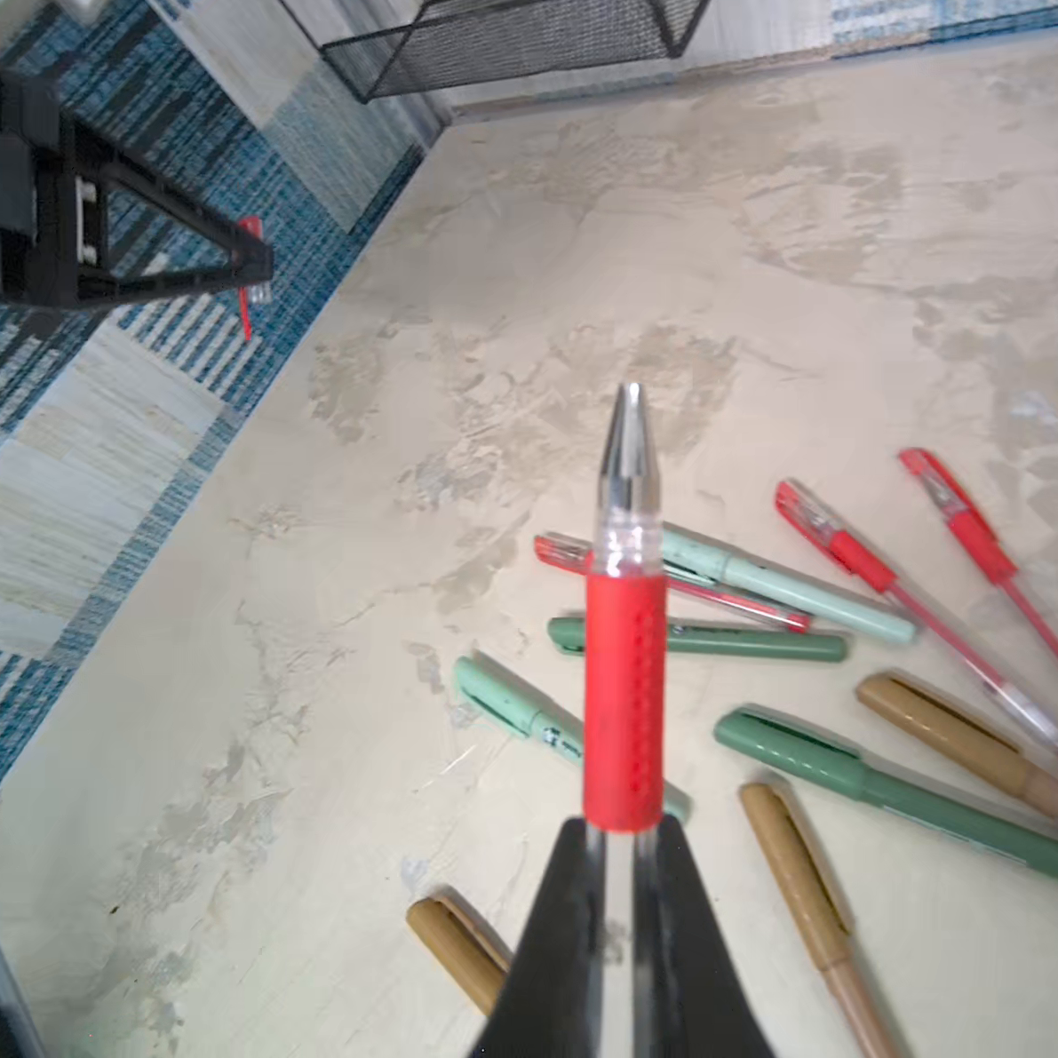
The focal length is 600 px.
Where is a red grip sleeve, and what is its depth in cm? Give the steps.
Position in the image: (624, 600)
Opposite edges: (585, 702), (661, 703)
Size in pixels = sqrt((661 - 585)^2 + (703 - 702)^2) = 76 px
True size ≈ 1.1 cm
Distance from the camera = focal length * true size / size in pixels = 600 * 1.1 / 76 = 8.7 cm
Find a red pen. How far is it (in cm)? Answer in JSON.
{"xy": [968, 527], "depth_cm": 24.2}
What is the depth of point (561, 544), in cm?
32.3
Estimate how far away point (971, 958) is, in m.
0.193
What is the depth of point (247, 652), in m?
0.395
